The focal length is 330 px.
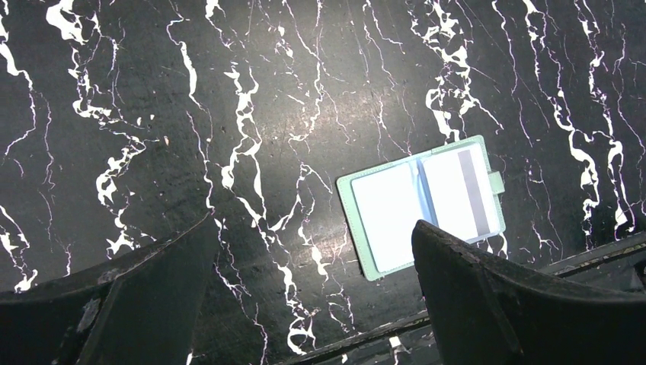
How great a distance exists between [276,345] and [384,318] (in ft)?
0.358

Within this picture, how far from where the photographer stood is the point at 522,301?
6.9 centimetres

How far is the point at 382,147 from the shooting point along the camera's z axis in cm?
32.5

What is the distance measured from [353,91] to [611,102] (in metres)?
0.294

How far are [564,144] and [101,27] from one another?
0.473 meters

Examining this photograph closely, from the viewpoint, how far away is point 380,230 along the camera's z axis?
32.2 cm

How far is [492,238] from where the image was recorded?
0.344 metres

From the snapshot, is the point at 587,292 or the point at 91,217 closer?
the point at 587,292

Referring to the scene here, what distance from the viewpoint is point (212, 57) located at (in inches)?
11.86

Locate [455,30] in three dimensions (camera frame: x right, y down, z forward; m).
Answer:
(0.142, -0.160, 0.334)

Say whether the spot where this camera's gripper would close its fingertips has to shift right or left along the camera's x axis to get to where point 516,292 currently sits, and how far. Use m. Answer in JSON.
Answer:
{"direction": "right", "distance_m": 0.046}

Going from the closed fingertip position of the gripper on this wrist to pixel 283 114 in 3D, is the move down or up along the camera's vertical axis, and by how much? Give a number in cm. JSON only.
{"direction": "up", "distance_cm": 8.5}

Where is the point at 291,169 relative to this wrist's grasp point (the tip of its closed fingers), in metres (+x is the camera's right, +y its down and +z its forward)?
(-0.022, -0.033, 0.163)

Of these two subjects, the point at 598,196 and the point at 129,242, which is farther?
the point at 598,196

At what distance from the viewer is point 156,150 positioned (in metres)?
0.295

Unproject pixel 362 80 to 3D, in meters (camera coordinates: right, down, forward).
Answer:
(0.044, -0.102, 0.321)

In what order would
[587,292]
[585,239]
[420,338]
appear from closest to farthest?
[587,292], [420,338], [585,239]

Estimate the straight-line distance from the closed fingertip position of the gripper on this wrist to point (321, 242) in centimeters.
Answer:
17.3

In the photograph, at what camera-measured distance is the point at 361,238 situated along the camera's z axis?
1.053 ft

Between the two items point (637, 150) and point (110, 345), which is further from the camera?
point (637, 150)

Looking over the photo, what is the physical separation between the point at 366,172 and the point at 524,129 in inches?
7.10

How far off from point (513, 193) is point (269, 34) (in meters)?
0.296

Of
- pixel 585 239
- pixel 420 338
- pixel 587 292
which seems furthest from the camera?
pixel 585 239

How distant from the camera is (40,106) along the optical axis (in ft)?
0.923

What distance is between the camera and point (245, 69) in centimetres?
30.5

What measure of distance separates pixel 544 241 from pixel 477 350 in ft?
1.089

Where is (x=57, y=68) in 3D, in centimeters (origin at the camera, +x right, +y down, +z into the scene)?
(-22.6, -10.3, 28.3)
